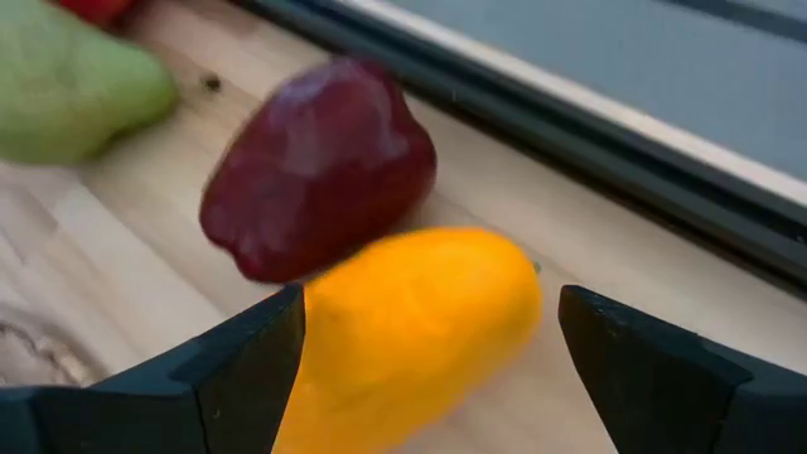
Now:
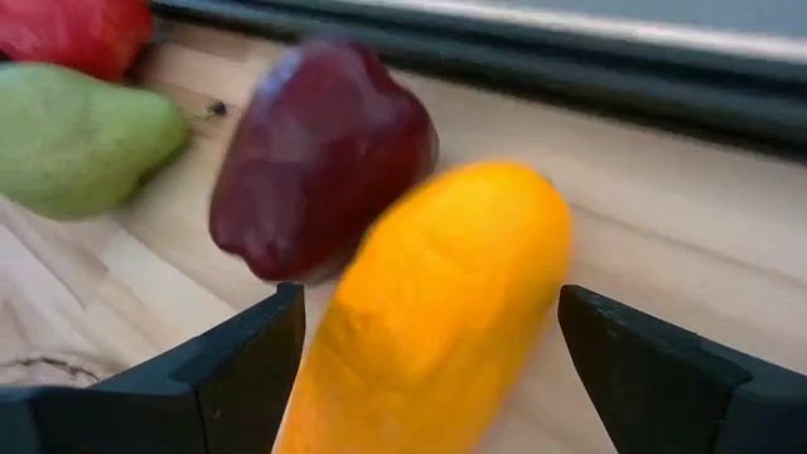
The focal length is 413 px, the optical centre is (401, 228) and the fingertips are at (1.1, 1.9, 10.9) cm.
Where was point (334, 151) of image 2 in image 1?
[345, 172]
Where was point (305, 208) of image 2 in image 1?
[304, 219]
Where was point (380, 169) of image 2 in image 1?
[382, 195]
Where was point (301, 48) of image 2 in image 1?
[332, 64]
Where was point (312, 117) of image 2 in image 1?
[331, 136]
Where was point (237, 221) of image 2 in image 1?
[233, 218]
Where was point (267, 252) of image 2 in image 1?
[259, 254]
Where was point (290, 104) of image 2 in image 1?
[313, 118]
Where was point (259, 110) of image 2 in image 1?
[278, 116]
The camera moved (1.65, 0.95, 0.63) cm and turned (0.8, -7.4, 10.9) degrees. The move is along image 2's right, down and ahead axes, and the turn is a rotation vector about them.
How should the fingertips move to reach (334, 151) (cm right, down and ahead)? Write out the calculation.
In image 1: (345, 172)
Lens distortion: small
Corrected for the turn = (345, 172) rotated by (-0.8, 7.4, -10.9) degrees = (390, 185)
Parallax in x = 390 - 334 = 56 px
Pixels from centre = 390 - 401 = -11 px
Depth = (focal length * move right - pixels from centre * move ahead) / parallax = (413 * 1.65 - (-11) * 0.63) / 56 = (681.45 - (-6.93)) / 56 = 688.38 / 56 = 12.3 cm
Right of the camera = (x - centre x) * depth / focal length = (334 - 401) * 12.3 / 413 = -2.0 cm
Down from the camera = (y - centre y) * depth / focal length = (151 - 228) * 12.3 / 413 = -2.3 cm
Offset = (right, down, depth) - fingertips = (-2.0, -2.3, 12.3) - (1.1, 1.9, 10.9) = (-3.1, -4.2, 1.4) cm
Between the fingers? no
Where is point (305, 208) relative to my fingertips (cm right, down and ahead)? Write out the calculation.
In image 1: (304, 219)
Lens distortion: small
Corrected for the turn = (304, 219) rotated by (-0.8, 7.4, -10.9) degrees = (359, 238)
Parallax in x = 359 - 305 = 54 px
Pixels from centre = 359 - 401 = -42 px
Depth = (focal length * move right - pixels from centre * move ahead) / parallax = (413 * 1.65 - (-42) * 0.63) / 54 = (681.45 - (-26.46)) / 54 = 707.91 / 54 = 13.1 cm
Right of the camera = (x - centre x) * depth / focal length = (305 - 401) * 13.1 / 413 = -3.0 cm
Down from the camera = (y - centre y) * depth / focal length = (208 - 228) * 13.1 / 413 = -0.6 cm
Offset = (right, down, depth) - fingertips = (-3.0, -0.6, 13.1) - (1.1, 1.9, 10.9) = (-4.1, -2.5, 2.2) cm
Between the fingers? no
